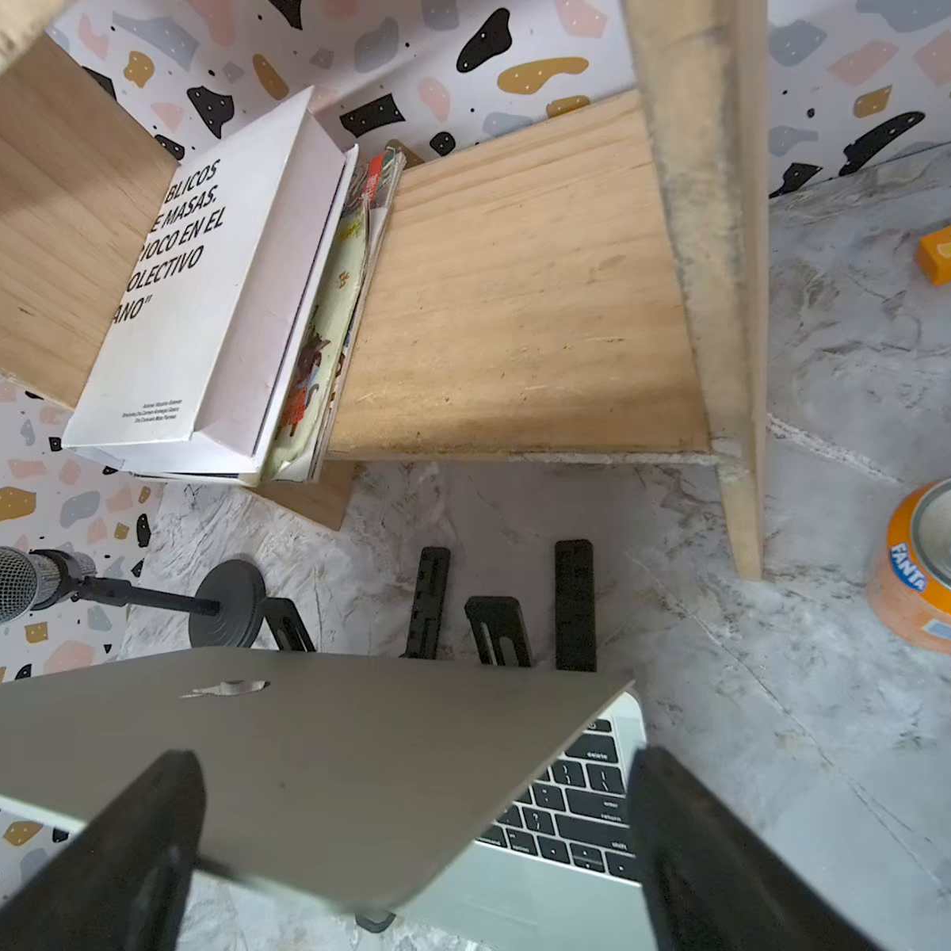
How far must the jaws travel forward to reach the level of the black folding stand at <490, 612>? 155 mm.
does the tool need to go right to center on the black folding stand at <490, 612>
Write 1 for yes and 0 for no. 1
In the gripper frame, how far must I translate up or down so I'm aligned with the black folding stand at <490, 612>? 96 mm down.
